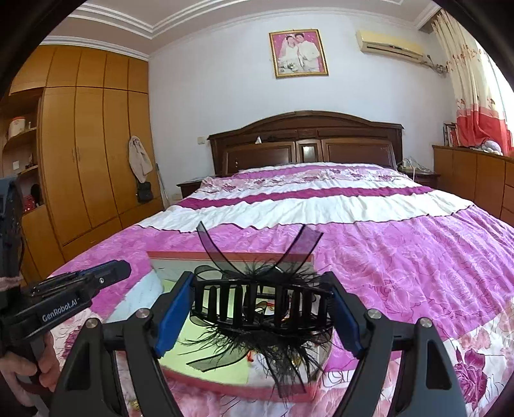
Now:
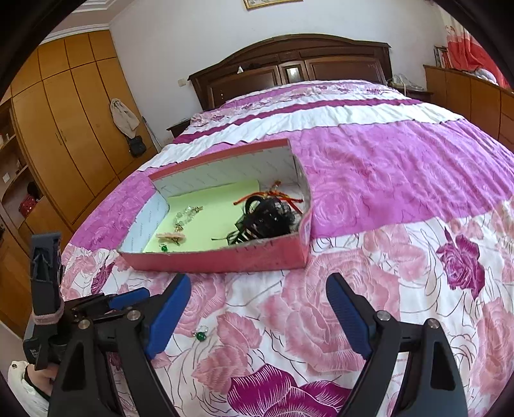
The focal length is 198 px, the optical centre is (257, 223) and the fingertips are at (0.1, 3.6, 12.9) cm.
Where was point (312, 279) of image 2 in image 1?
[318, 415]
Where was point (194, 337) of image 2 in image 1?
out of view
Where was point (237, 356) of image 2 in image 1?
out of view
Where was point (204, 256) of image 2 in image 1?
[202, 382]
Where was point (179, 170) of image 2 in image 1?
[181, 259]
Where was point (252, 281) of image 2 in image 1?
[251, 410]
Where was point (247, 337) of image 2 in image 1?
out of view
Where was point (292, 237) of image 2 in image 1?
[306, 386]
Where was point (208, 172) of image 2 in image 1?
[213, 270]
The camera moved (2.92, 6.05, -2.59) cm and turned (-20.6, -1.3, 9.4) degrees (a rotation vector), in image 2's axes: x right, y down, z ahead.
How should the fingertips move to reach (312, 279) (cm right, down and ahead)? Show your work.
In image 1: (318, 415)
Lens distortion: too large to triangulate
Depth ≈ 18.5 cm
Right of the camera ≈ 5.4 cm
Down from the camera ≈ 5.6 cm
Offset = (right, down, depth) - fingertips = (5.4, 5.6, 18.5) - (0.1, 3.6, 12.9) = (5.3, 2.0, 5.6) cm
If I closed now, would that point be between the fingertips? no
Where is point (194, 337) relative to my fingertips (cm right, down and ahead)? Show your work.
In image 1: out of view, so can't triangulate
Depth ≈ 17.1 cm
Right of the camera ≈ -6.5 cm
Down from the camera ≈ 11.8 cm
Offset = (right, down, depth) - fingertips = (-6.5, 11.8, 17.1) - (0.1, 3.6, 12.9) = (-6.6, 8.2, 4.2) cm
If I closed now, would that point be between the fingertips? no
